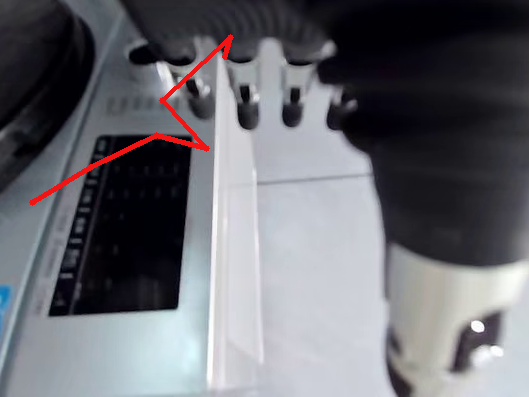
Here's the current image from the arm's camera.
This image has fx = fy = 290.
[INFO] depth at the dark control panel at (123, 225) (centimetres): 23.2
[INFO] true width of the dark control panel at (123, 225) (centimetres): 8.9
